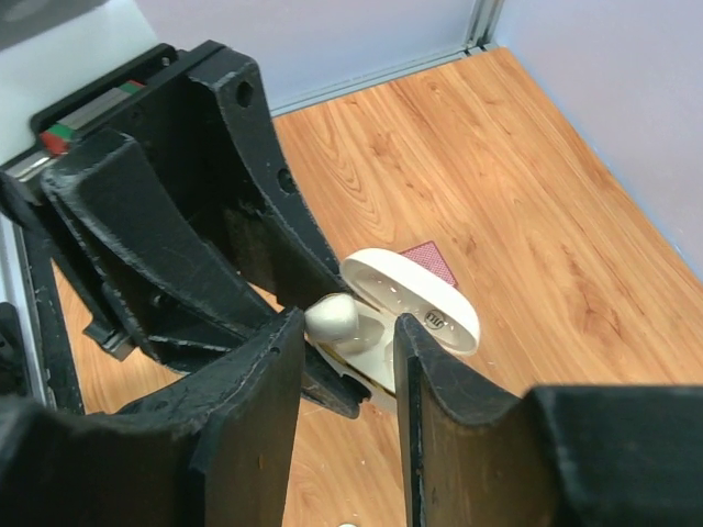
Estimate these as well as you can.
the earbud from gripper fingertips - 0.2 inches
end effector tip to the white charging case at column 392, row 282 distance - 0.7 inches
